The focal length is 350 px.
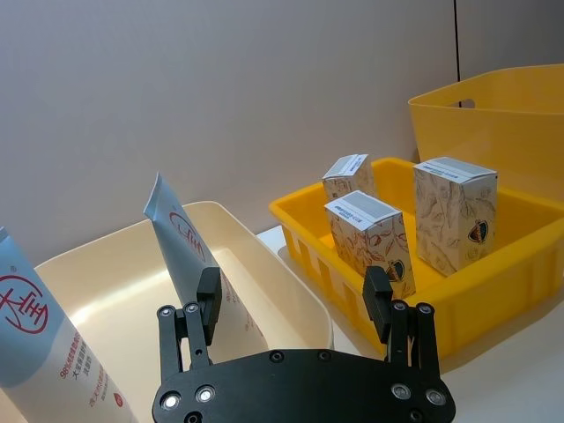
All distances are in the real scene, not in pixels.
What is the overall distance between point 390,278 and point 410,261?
0.067 ft

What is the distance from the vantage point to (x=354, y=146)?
0.531 meters

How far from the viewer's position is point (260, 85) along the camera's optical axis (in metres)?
0.449

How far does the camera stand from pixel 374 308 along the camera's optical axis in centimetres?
16.4

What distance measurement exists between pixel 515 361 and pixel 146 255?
0.402 m

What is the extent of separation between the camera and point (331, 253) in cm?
28.9

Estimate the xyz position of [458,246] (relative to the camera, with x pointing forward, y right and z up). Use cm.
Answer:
(29.0, 14.9, -2.8)

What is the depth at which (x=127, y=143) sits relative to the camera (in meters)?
0.413

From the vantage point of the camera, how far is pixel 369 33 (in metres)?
0.481

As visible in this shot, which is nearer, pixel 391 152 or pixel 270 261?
pixel 270 261

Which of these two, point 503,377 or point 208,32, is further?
point 208,32

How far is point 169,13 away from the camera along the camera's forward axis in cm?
38.6

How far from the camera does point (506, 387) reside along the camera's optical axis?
0.226 m

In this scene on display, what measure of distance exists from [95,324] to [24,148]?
0.701 ft

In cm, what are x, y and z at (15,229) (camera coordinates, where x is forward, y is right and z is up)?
(39.9, -30.9, -1.9)

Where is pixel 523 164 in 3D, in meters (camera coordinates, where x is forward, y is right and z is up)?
(0.366, 0.258, 0.052)

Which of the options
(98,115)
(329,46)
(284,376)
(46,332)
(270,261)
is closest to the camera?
(284,376)

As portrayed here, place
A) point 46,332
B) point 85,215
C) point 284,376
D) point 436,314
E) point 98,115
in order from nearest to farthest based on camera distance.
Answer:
point 284,376 < point 46,332 < point 436,314 < point 98,115 < point 85,215

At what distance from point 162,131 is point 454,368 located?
0.385 meters

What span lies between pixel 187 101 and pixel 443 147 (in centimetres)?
34.1

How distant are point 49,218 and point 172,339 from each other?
0.354 metres

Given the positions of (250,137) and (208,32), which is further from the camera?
(250,137)

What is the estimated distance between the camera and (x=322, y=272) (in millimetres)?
324
